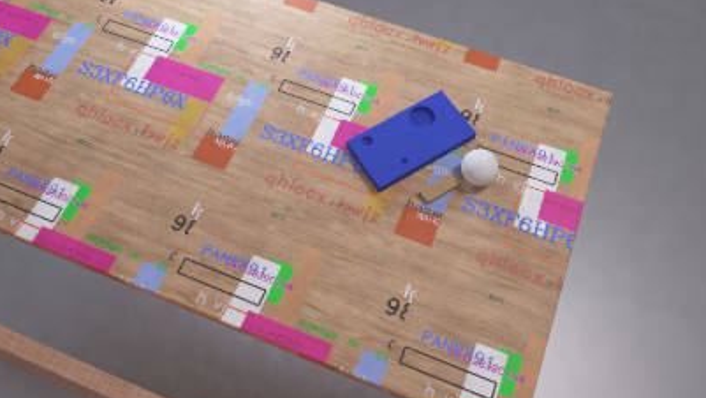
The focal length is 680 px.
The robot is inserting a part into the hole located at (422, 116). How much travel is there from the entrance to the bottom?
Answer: 0.012 m
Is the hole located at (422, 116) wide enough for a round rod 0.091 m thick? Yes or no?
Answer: No
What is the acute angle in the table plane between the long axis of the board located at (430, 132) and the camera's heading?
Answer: 58 deg
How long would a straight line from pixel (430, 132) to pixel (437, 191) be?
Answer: 0.100 m
